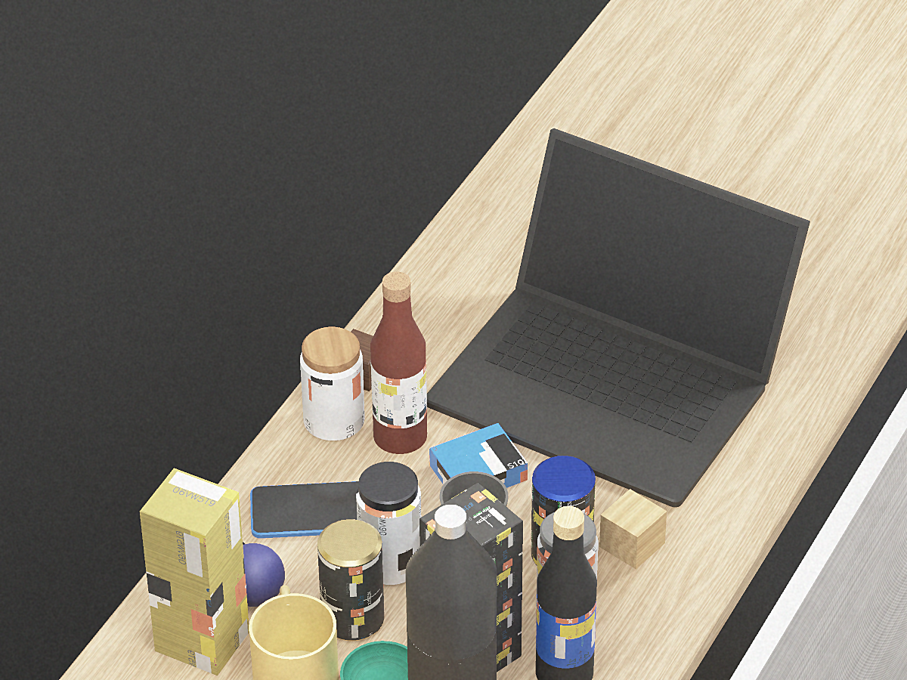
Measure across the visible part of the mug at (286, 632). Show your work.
Real span ~ 8.8 cm
Edges: (249, 632), (335, 632)
Apparent span = 335 - 249 = 86 px
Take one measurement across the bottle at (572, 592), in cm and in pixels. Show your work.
Real span ~ 5.9 cm
Edges: (536, 592), (595, 593)
Apparent span = sqrt((595 - 536)**2 + (593 - 592)**2) = 59 px
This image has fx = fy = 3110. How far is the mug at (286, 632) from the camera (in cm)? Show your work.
Depth = focal length * real span / apparent span = 3110 * 8.8 / 86 = 318.2 cm
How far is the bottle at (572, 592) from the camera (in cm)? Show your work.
Depth = focal length * real span / apparent span = 3110 * 5.9 / 59 = 311.0 cm
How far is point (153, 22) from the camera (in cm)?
522.9
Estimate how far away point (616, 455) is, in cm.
341.2
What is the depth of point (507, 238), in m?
3.694
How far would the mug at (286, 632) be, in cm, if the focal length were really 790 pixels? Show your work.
Depth = focal length * real span / apparent span = 790 * 8.8 / 86 = 80.8 cm
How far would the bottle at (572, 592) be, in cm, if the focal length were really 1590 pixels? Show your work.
Depth = focal length * real span / apparent span = 1590 * 5.9 / 59 = 159.0 cm
